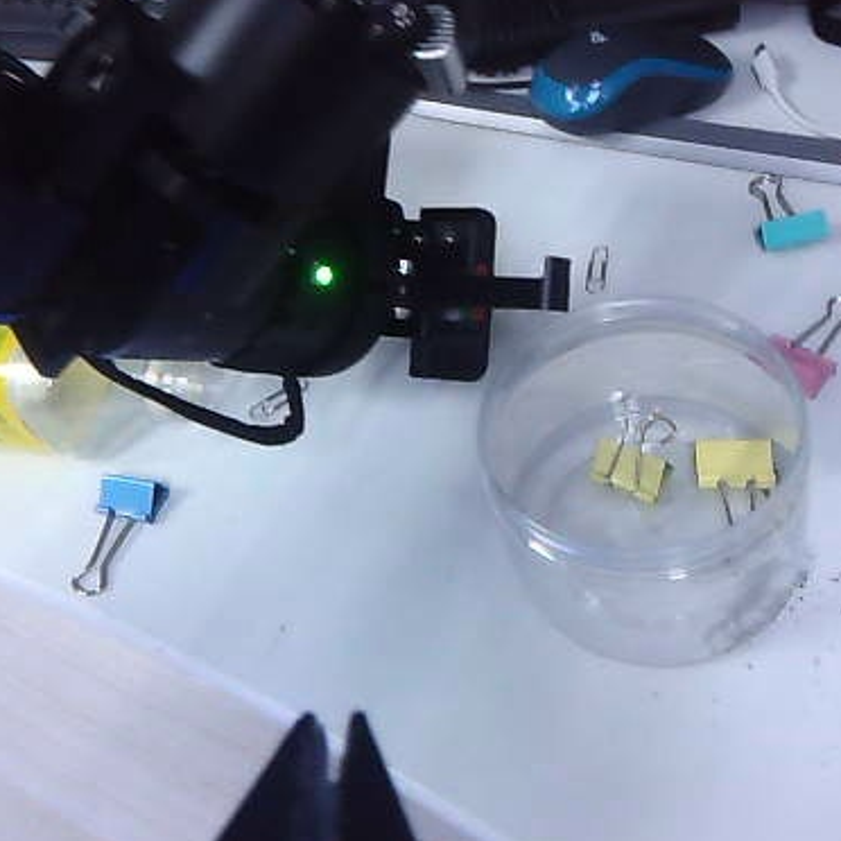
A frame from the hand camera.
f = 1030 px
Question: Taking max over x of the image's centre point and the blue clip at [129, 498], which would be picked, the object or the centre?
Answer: the centre

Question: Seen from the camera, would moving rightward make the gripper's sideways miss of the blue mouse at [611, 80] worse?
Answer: no

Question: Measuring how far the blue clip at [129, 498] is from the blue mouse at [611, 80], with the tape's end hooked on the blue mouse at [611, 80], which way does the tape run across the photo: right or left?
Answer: left

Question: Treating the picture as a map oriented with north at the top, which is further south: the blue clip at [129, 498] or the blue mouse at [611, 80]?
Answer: the blue clip

